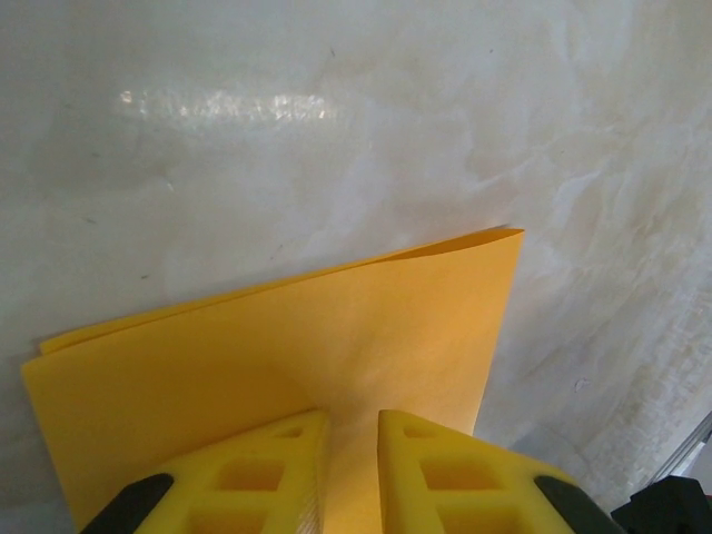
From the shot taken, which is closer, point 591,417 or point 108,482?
point 108,482

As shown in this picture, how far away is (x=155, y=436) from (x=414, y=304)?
5.4 cm

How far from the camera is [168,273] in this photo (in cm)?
6.1

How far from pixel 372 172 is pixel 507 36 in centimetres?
3.9

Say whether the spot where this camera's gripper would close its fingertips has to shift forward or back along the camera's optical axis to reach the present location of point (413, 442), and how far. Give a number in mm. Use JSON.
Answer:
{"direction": "back", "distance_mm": 19}

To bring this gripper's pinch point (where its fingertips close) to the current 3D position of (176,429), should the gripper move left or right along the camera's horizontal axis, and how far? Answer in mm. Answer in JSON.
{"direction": "left", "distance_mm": 28}

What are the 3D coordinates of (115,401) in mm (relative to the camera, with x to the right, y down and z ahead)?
(-33, 18, 62)

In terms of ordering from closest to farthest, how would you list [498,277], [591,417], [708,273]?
[498,277], [591,417], [708,273]

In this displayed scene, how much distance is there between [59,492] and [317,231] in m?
0.054

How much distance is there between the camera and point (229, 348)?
0.229 feet

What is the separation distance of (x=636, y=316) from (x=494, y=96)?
0.530 feet

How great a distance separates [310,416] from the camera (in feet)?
0.278

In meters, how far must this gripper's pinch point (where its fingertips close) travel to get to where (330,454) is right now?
0.008

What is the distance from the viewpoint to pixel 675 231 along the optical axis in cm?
18.6

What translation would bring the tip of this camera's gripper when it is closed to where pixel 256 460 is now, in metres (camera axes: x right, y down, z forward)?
(-0.016, -0.003, -0.023)

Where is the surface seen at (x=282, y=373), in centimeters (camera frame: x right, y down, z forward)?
(-1.2, 1.8, 7.8)

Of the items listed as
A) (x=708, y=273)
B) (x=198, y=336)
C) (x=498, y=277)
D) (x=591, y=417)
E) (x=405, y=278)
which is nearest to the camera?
(x=198, y=336)

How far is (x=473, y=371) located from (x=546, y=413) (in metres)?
0.076

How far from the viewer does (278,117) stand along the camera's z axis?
0.062 meters

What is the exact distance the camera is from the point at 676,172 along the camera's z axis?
6.34 inches

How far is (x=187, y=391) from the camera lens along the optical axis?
0.223 feet

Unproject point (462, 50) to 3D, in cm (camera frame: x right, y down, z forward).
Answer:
(2.0, -3.9, 7.7)

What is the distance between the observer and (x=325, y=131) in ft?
0.220

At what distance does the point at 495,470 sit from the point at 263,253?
0.049 m

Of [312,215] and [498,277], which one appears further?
[498,277]

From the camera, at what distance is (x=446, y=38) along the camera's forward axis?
0.074 m

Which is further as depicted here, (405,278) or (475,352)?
(475,352)
